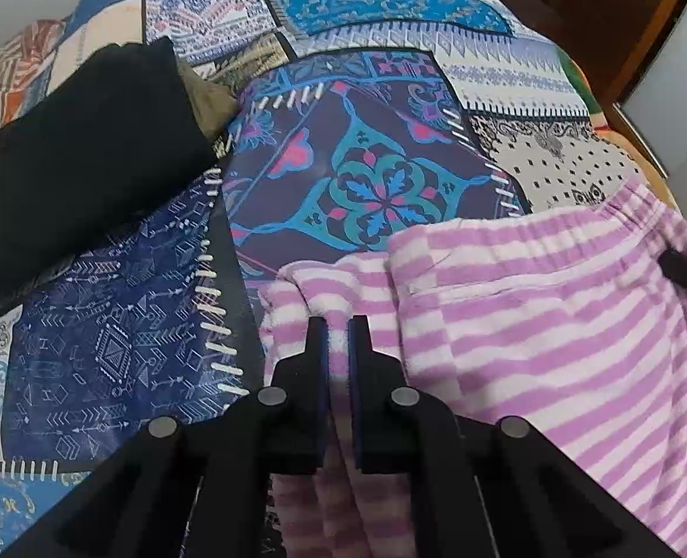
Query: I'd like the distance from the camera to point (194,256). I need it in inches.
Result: approx. 8 in
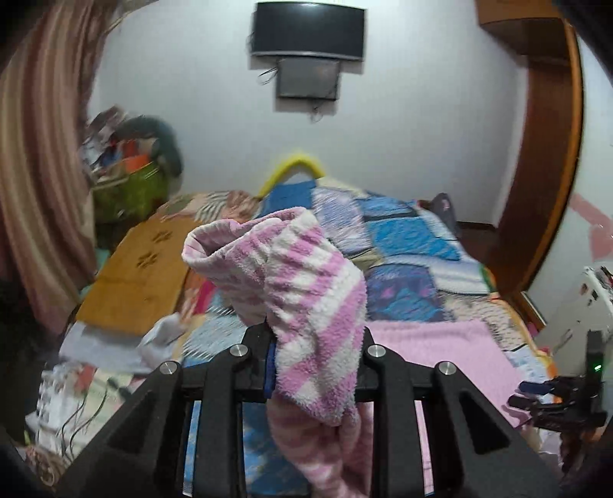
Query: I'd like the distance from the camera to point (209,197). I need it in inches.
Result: approx. 42 in
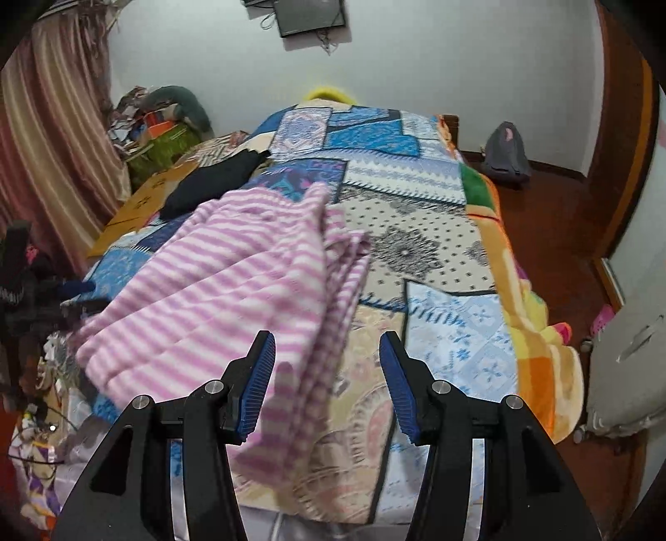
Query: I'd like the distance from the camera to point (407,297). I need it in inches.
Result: approx. 11 in
